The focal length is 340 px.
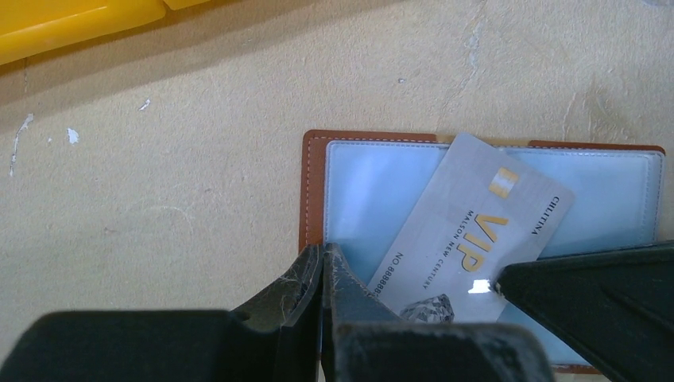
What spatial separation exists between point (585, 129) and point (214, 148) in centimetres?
16.9

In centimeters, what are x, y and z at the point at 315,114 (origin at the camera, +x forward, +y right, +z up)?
(15.5, -1.2, 3.6)

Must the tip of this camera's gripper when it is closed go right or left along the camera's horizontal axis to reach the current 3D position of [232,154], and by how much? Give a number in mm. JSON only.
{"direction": "left", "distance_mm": 42}

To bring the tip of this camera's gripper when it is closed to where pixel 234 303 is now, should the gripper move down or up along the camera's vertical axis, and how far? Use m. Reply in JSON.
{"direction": "down", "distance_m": 0.026}

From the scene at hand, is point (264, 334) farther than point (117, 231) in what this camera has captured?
No

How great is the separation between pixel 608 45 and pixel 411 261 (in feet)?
0.43

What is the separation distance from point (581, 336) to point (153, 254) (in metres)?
0.18

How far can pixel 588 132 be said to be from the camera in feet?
0.51

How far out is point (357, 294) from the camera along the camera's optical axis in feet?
0.29

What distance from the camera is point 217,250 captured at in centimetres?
15.7

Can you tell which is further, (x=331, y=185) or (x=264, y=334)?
(x=331, y=185)

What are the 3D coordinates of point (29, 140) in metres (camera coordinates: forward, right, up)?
(0.156, -0.144, 0.025)

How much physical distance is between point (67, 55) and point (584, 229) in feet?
0.81

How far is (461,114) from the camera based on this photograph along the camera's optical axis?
0.15 metres

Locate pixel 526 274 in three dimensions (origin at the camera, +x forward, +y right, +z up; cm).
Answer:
(13.3, 7.2, -3.1)

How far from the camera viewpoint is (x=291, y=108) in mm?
155

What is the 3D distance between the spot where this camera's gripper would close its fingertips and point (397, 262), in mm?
33

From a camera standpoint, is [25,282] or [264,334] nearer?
[264,334]

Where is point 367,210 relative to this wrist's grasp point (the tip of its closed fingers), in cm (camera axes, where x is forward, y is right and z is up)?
(0.5, 1.9, 1.8)

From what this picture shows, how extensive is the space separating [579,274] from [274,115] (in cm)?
13.7

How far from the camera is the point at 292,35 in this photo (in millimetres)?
153

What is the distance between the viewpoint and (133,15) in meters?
0.12

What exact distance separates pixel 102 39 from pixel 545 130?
0.21 meters

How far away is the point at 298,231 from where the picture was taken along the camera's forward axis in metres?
0.16

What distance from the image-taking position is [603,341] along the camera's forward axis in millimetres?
113
